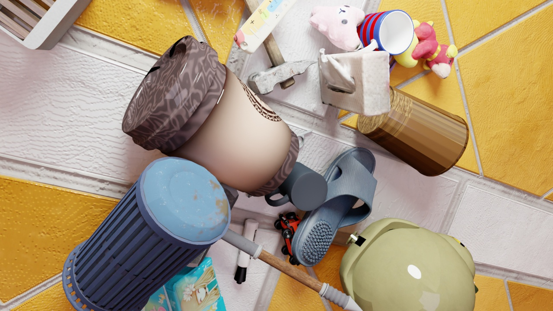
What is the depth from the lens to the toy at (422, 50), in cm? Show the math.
Edges: (414, 29), (457, 54)
True size parallel to the image plane ≈ 9.6 cm
Size in pixels = √((457 - 414)² + (54 - 29)²) = 50 px
Focal length ≈ 400 px
Distance from the camera = focal length × true size / size in pixels = 400 × 9.6 / 50 = 76.8 cm
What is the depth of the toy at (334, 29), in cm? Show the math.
Edges: (309, 19), (363, 19)
True size parallel to the image plane ≈ 9.4 cm
Size in pixels = 363 - 309 = 54 px
Distance from the camera = focal length × true size / size in pixels = 400 × 9.4 / 54 = 69.6 cm
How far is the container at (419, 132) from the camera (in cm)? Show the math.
Edges: (360, 115), (445, 172)
True size parallel to the image plane ≈ 19.5 cm
Size in pixels = √((445 - 360)² + (172 - 115)²) = 102 px
Distance from the camera = focal length × true size / size in pixels = 400 × 19.5 / 102 = 76.5 cm
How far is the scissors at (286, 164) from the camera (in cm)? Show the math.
Edges: (306, 131), (259, 196)
True size parallel to the image plane ≈ 14.8 cm
Size in pixels = √((306 - 259)² + (196 - 131)²) = 80 px
Distance from the camera = focal length × true size / size in pixels = 400 × 14.8 / 80 = 74.0 cm
